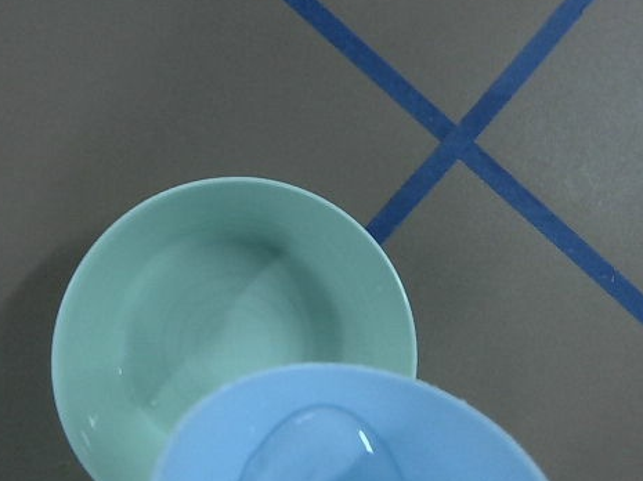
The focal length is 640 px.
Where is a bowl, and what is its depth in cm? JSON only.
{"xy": [223, 279], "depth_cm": 25.2}
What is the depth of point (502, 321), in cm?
26.4
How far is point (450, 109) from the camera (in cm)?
27.1
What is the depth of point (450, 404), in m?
0.160
